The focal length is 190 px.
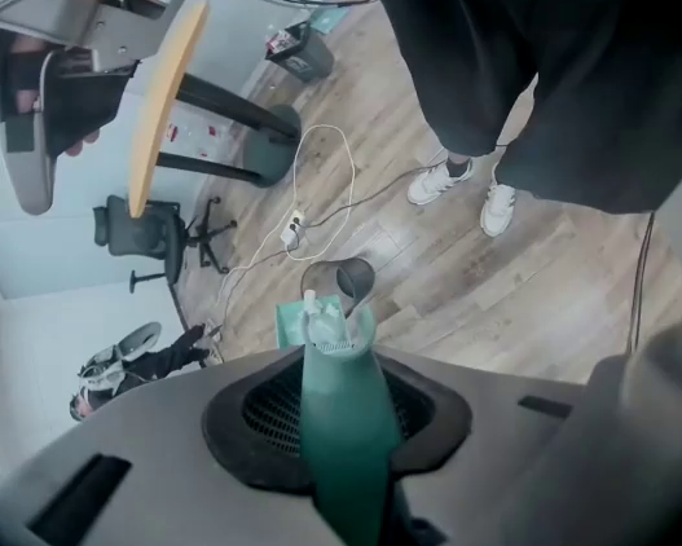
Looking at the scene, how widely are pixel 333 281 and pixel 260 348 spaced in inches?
35.80

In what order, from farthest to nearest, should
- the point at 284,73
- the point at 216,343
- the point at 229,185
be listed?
the point at 216,343
the point at 229,185
the point at 284,73

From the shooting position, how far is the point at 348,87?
750 mm

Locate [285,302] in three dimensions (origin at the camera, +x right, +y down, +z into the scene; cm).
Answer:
(-34.5, 18.6, 119.0)

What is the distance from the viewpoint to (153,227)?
3.893 ft

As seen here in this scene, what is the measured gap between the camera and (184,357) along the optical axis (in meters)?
1.516

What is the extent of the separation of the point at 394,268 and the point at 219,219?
147.2cm

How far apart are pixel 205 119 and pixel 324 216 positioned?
1.270 metres

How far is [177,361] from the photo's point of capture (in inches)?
56.53

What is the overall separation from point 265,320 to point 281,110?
4.683ft

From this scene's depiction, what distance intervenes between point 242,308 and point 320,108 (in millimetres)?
1497

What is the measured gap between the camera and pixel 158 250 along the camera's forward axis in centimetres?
127.6

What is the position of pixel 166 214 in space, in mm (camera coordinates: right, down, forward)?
(-1179, -370, 998)

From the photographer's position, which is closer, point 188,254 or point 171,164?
point 171,164

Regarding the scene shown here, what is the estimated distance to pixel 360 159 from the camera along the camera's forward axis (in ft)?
2.669

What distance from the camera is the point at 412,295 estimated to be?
0.827 m

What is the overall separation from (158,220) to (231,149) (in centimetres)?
85.8

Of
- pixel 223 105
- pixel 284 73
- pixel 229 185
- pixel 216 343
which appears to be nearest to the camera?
pixel 223 105

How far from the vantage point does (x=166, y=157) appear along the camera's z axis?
2.100 ft

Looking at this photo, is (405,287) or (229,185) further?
(229,185)

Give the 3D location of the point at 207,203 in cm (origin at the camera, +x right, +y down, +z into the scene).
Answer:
(-110.6, -55.5, 135.0)

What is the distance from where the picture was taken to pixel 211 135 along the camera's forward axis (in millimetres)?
1111

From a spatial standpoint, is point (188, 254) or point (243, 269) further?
point (188, 254)
